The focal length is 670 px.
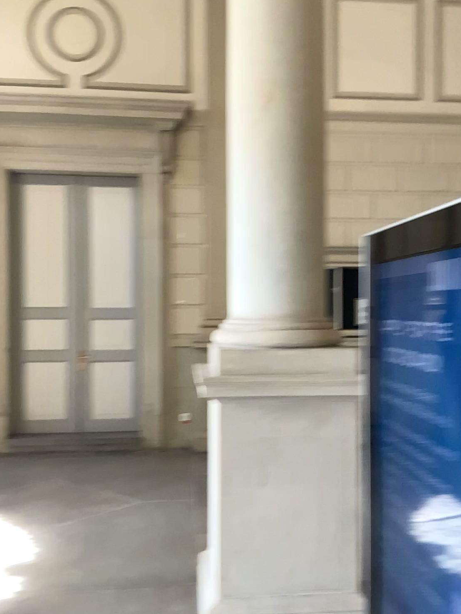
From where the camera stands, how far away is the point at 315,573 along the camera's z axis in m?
3.29

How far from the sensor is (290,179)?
3.43 m

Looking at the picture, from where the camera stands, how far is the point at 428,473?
1.03 meters

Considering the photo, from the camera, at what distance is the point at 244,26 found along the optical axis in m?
3.42

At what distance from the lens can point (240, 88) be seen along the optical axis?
3.42 m

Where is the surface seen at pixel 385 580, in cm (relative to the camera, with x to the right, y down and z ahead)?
(28, 50, 120)

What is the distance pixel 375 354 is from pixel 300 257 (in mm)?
2213

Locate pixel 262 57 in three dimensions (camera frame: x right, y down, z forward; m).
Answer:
(0.17, -1.28, 3.42)

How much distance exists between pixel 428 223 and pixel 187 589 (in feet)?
11.5

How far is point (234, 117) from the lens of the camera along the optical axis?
344 centimetres

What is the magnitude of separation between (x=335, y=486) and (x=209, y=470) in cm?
63

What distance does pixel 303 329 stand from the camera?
3.42 meters

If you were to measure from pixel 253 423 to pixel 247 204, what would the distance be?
3.62 ft

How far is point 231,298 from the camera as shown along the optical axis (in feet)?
11.3

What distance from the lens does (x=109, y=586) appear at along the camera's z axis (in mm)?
3956

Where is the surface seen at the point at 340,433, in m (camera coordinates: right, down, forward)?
(0.56, 0.63, 3.33)

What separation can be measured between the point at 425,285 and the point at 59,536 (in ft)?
14.3
